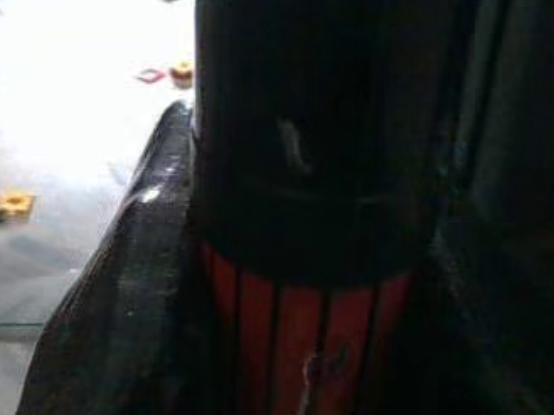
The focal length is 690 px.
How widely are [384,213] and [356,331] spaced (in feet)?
0.042

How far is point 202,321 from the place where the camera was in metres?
0.064

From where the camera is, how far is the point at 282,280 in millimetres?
62

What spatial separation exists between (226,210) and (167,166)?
0.69 inches

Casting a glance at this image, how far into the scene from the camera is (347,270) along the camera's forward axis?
2.44 inches

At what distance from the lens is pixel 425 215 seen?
2.47 inches

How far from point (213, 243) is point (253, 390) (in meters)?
0.017

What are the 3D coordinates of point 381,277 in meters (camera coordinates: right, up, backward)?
(0.009, -0.006, -0.063)

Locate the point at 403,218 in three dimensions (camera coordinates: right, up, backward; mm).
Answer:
(11, -1, -61)

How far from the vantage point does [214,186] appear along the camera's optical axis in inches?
2.44

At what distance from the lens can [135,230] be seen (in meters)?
0.069

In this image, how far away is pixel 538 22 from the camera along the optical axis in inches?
36.96

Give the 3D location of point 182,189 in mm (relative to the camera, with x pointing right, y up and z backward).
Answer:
(-10, 2, -73)

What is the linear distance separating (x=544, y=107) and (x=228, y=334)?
3.343 feet

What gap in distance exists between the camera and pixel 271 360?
6.8 centimetres

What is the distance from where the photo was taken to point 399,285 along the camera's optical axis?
0.066m

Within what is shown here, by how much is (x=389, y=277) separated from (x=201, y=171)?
0.020 m
